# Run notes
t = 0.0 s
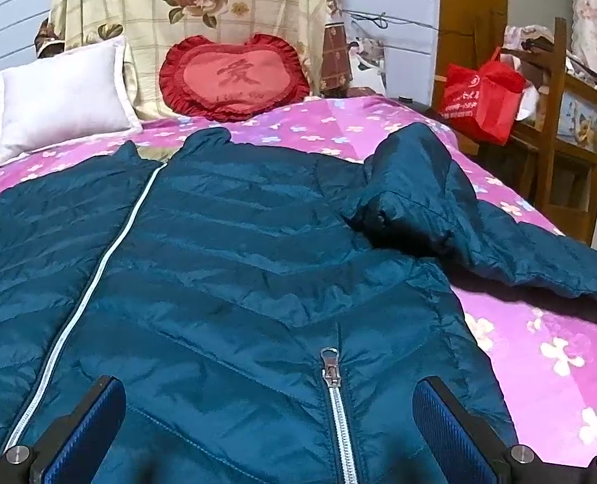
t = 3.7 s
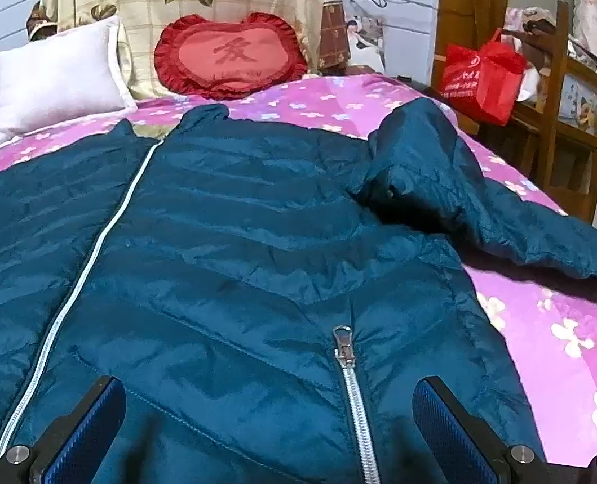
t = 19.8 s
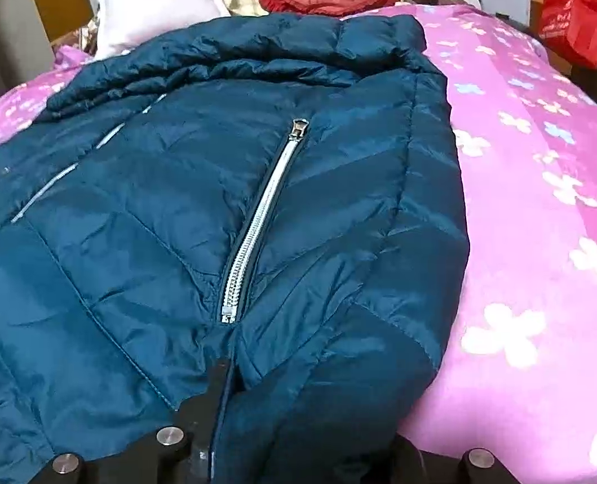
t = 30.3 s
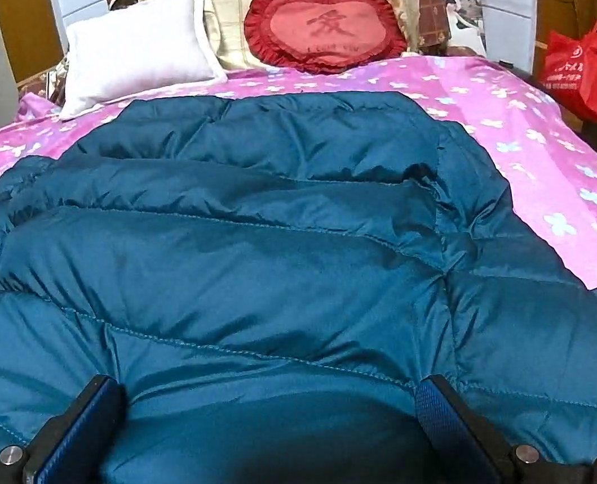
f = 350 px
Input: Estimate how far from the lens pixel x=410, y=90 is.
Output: 0.615 m
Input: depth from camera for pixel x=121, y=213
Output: 0.156 m
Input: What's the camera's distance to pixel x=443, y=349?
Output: 0.119 m
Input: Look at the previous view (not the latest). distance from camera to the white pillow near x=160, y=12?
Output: 0.819 m
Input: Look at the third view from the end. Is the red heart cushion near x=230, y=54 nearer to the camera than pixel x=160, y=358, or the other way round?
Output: Pixel x=160, y=358
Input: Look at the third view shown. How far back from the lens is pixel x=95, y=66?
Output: 0.411 m
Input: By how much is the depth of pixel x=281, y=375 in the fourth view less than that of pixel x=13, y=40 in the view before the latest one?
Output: 1.096 m
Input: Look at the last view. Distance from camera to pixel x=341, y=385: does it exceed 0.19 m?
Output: No
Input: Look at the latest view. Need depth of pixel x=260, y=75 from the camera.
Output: 0.861 m
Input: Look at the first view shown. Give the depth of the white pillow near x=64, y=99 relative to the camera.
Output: 0.728 m
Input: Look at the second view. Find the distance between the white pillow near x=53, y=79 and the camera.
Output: 0.681 m
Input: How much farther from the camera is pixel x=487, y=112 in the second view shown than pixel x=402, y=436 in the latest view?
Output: 0.873 m
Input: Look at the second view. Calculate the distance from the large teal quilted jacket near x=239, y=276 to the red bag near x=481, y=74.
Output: 1.170 m
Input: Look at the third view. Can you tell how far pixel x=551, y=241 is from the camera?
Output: 0.171 m
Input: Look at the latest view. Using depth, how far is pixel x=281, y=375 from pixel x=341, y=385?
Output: 0.022 m
